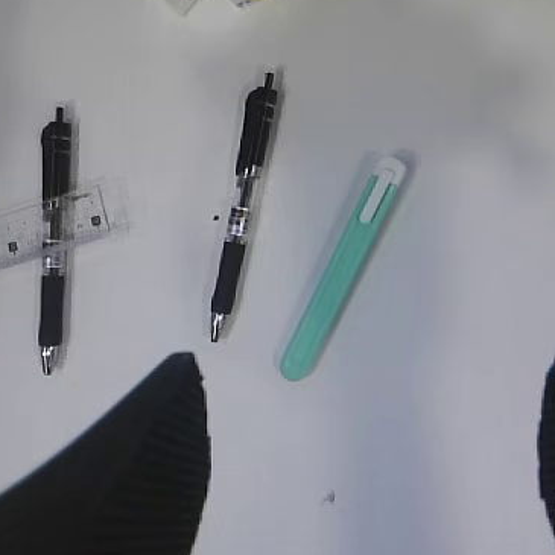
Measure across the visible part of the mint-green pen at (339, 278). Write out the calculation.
Physical size ≈ 12.7 cm
Endpoints: (291, 379), (396, 160)
Apparent size = √((396 − 291)² + (379 − 160)²) = 243 px
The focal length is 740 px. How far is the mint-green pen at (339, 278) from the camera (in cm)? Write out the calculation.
Distance from the camera = focal length × physical size / apparent size = 740 × 12.7 / 243 = 38.7 cm
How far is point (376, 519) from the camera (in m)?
0.38
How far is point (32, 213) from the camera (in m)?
0.42
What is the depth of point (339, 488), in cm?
38.8
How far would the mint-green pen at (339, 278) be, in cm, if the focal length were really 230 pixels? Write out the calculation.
Distance from the camera = focal length × physical size / apparent size = 230 × 12.7 / 243 = 12.0 cm
